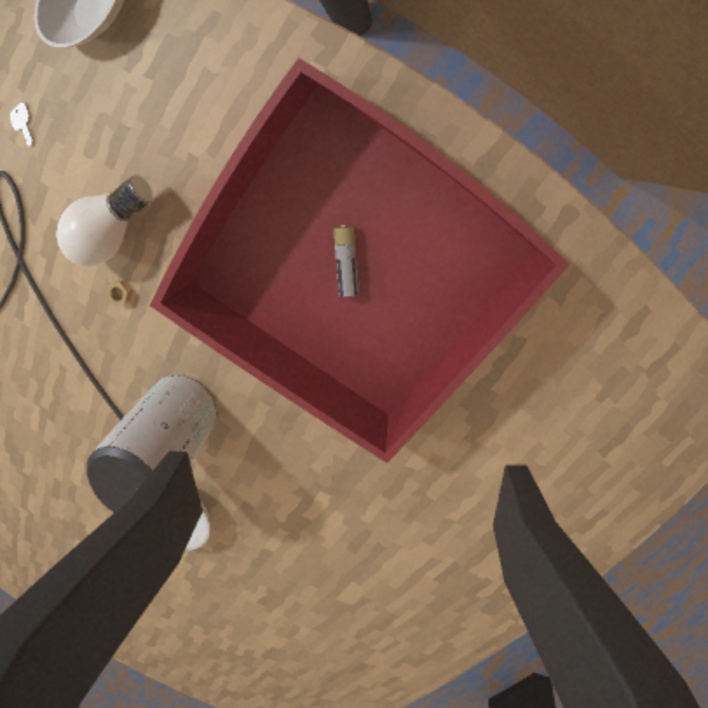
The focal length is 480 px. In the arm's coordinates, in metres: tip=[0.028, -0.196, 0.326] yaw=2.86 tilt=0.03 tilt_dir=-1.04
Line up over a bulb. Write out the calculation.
Bulb: at (100, 222)
Spot straight below the gripper: (389, 255)
Gap right in the picture ≈ -0.206 m
Gap up in the picture ≈ 0.040 m
Picture right, in the arm's axes = (cos(yaw), sin(yaw)) = (cos(2.86), sin(2.86)) = (-0.961, 0.278)
Picture up, in the arm's axes = (-sin(yaw), cos(yaw)) = (-0.278, -0.961)
Move = gap right × picture right + gap up × picture up = -0.206 × (-0.961, 0.278) + 0.040 × (-0.278, -0.961) = (0.187, -0.096) m
Goal = tip + move = (0.028, -0.196) + (0.187, -0.096) = (0.215, -0.292) m
Distance to move = √(0.187² + (-0.096)²) = 0.210 m
Already lined up (within 0.02 m)? 0.210 ≥ 0.02, so no
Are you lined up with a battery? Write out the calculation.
Battery: at (346, 260)
Spot straight below the gripper: (389, 255)
Gap right in the picture ≈ -0.030 m
Gap up in the picture ≈ -0.001 m
Picture right, in the arm's axes = (cos(yaw), sin(yaw)) = (cos(2.86), sin(2.86)) = (-0.961, 0.278)
Picture up, in the arm's axes = (-sin(yaw), cos(yaw)) = (-0.278, -0.961)
Move = gap right × picture right + gap up × picture up = -0.030 × (-0.961, 0.278) + (-0.001) × (-0.278, -0.961) = (0.029, -0.007) m
Goal = tip + move = (0.028, -0.196) + (0.029, -0.007) = (0.057, -0.203) m
Distance to move = √(0.029² + (-0.007)²) = 0.030 m
Lined up (within 0.02 m)? 0.030 ≥ 0.02, so no
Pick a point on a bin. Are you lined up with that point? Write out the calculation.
Bin: at (405, 258)
Spot straight below the gripper: (389, 255)
Gap right in the picture ≈ 0.011 m
Gap up in the picture ≈ -0.002 m
Picture right, in the arm's axes = (cos(yaw), sin(yaw)) = (cos(2.86), sin(2.86)) = (-0.961, 0.278)
Picture up, in the arm's axes = (-sin(yaw), cos(yaw)) = (-0.278, -0.961)
Move = gap right × picture right + gap up × picture up = 0.011 × (-0.961, 0.278) + (-0.002) × (-0.278, -0.961) = (-0.010, 0.005) m
Goal = tip + move = (0.028, -0.196) + (-0.010, 0.005) = (0.018, -0.191) m
Distance to move = √((-0.010)² + 0.005²) = 0.011 m
Lined up (within 0.02 m)? 0.011 < 0.02, so yes
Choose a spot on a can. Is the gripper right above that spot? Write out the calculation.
Can: at (150, 436)
Spot straight below the gripper: (389, 255)
Gap right in the picture ≈ -0.163 m
Gap up in the picture ≈ -0.106 m
Picture right, in the arm's axes = (cos(yaw), sin(yaw)) = (cos(2.86), sin(2.86)) = (-0.961, 0.278)
Picture up, in the arm's axes = (-sin(yaw), cos(yaw)) = (-0.278, -0.961)
Move = gap right × picture right + gap up × picture up = -0.163 × (-0.961, 0.278) + (-0.106) × (-0.278, -0.961) = (0.186, 0.057) m
Goal = tip + move = (0.028, -0.196) + (0.186, 0.057) = (0.214, -0.139) m
Distance to move = √(0.186² + 0.057²) = 0.195 m
Lined up (within 0.02 m)? 0.195 ≥ 0.02, so no
